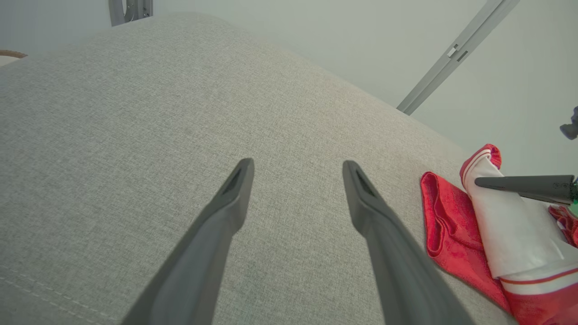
Out of point (152,165) and point (160,258), which is closer in?
Point (160,258)
Please give distance of point (160,258) from point (111,266). I need it in inches.
1.2 in
Find the real distance, not the image one, between point (446,217) and point (360,215). I need it in inches.
9.0 in
How far does point (348,45) lie from the point of view of this shot? I need it in inches.
26.4 in
How far away from the viewer does point (446,217) sit? I need it in inches.
9.7 in
How far is it from point (190,81) over to point (152,165)? I need it in inches.
4.8 in
